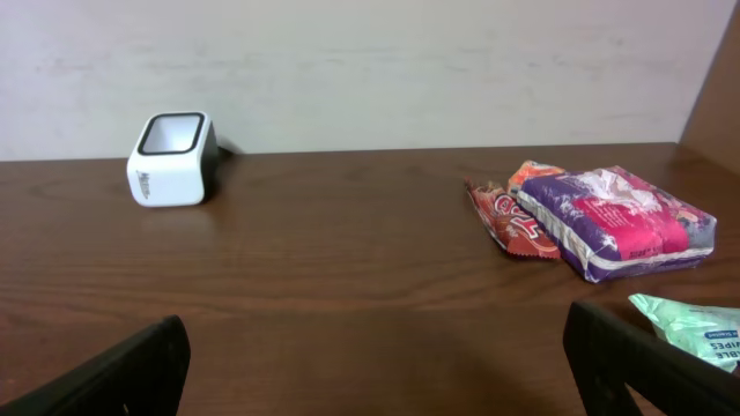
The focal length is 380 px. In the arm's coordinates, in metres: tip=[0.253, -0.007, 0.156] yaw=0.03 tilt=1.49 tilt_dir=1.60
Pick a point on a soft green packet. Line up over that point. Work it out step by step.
Soft green packet: at (697, 328)
Spot straight below the gripper: below the picture
Gap right in the picture ≈ 0.222 m
Gap up in the picture ≈ 0.115 m
Picture right, in the arm's axes = (cos(yaw), sin(yaw)) = (cos(0.03), sin(0.03)) = (1.000, 0.030)
Picture up, in the arm's axes = (-sin(yaw), cos(yaw)) = (-0.030, 1.000)
Move = gap right × picture right + gap up × picture up = 0.222 × (1.000, 0.030) + 0.115 × (-0.030, 1.000) = (0.219, 0.122) m
Goal = tip + move = (0.253, -0.007) + (0.219, 0.122) = (0.472, 0.115) m
Distance to move = √(0.219² + 0.122²) = 0.251 m
Lined up to begin with (within 0.02 m)? 0.251 ≥ 0.02, so no
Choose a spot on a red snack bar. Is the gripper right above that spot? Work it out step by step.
Red snack bar: at (512, 227)
Spot straight below the gripper: below the picture
Gap right in the picture ≈ 0.144 m
Gap up in the picture ≈ 0.255 m
Picture right, in the arm's axes = (cos(yaw), sin(yaw)) = (cos(0.03), sin(0.03)) = (1.000, 0.030)
Picture up, in the arm's axes = (-sin(yaw), cos(yaw)) = (-0.030, 1.000)
Move = gap right × picture right + gap up × picture up = 0.144 × (1.000, 0.030) + 0.255 × (-0.030, 1.000) = (0.136, 0.259) m
Goal = tip + move = (0.253, -0.007) + (0.136, 0.259) = (0.389, 0.252) m
Distance to move = √(0.136² + 0.259²) = 0.293 m
Lined up (within 0.02 m)? 0.293 ≥ 0.02, so no
